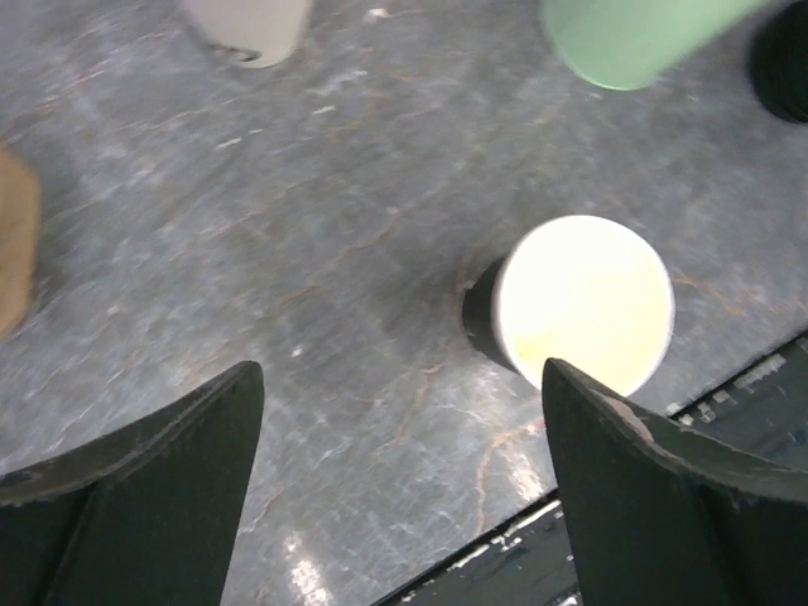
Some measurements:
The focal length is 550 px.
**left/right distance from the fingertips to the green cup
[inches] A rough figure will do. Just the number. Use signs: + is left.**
-5

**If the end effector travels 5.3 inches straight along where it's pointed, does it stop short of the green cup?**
Yes.

